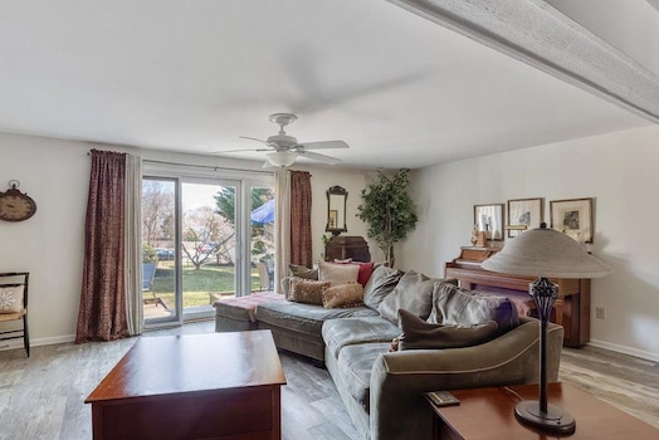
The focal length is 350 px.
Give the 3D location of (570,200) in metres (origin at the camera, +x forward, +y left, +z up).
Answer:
(4.22, -2.81, 0.22)

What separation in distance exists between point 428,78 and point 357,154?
8.18 ft

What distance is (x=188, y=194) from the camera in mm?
4777

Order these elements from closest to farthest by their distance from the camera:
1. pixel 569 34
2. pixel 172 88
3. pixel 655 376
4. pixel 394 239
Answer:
pixel 569 34, pixel 172 88, pixel 655 376, pixel 394 239

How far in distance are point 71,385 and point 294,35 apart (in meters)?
3.23

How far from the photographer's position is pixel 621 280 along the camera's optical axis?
12.6 feet

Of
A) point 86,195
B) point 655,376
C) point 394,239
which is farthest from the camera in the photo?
point 394,239

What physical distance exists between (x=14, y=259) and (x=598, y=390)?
582 centimetres

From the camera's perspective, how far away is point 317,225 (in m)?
5.83

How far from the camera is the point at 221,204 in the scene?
5050 mm

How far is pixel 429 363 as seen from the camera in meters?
1.62

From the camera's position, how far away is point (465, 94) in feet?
9.07

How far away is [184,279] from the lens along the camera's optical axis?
4.71m

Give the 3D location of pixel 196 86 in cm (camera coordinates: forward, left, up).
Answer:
(251, 97, 97)

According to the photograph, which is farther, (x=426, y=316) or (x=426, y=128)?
(x=426, y=128)

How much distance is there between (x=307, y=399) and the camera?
262 centimetres

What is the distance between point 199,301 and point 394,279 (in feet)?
9.74

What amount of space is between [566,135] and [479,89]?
2035 millimetres

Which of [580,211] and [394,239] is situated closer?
[580,211]

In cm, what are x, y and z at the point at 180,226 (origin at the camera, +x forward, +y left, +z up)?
(466, 206, -10)

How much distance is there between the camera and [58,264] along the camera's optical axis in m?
3.86

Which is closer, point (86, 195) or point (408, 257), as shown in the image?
point (86, 195)

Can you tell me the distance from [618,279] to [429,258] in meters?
2.56
